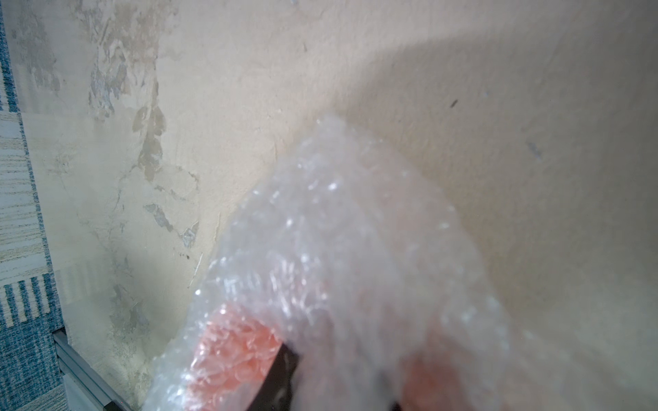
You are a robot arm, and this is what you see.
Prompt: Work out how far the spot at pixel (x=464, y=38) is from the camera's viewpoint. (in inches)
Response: 3.2

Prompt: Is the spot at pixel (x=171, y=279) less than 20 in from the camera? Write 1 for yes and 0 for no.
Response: 1

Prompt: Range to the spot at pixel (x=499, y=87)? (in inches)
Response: 3.1

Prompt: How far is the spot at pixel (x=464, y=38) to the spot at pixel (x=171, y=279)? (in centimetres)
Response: 24.9

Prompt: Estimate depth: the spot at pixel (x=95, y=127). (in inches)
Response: 8.9

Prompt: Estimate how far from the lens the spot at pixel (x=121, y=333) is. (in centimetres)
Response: 27.5

